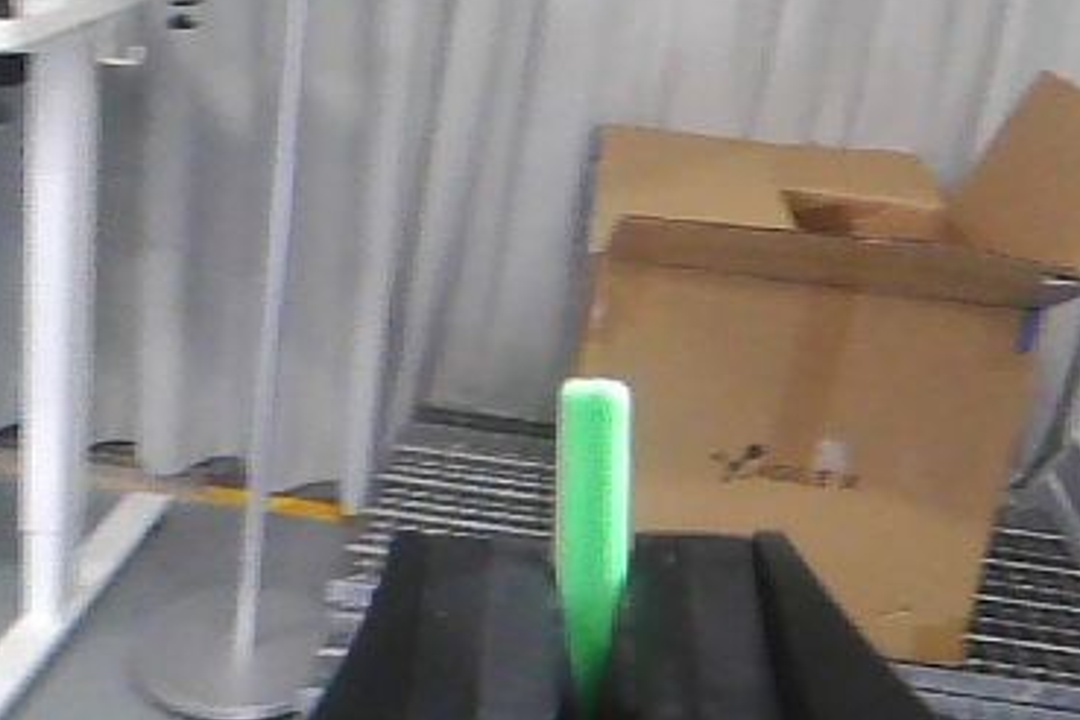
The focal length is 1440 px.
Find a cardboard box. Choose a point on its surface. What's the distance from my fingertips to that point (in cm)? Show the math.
Where the fingertips would meet: pixel (588, 617), depth: about 12.0 cm
Cardboard box: pixel (812, 317), depth: about 156.5 cm
Ahead = object depth - fingertip depth = 156.5 - 12.0 = 144.5 cm
Right of the fingertips: about 24.3 cm
Down from the fingertips: about 3.5 cm
Total distance = sqrt(ahead^2 + right^2 + down^2) = sqrt(144.5^2 + 24.3^2 + 3.5^2) = 146.6 cm
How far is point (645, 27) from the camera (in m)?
2.103
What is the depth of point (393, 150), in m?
2.104
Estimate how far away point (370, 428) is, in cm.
223.3
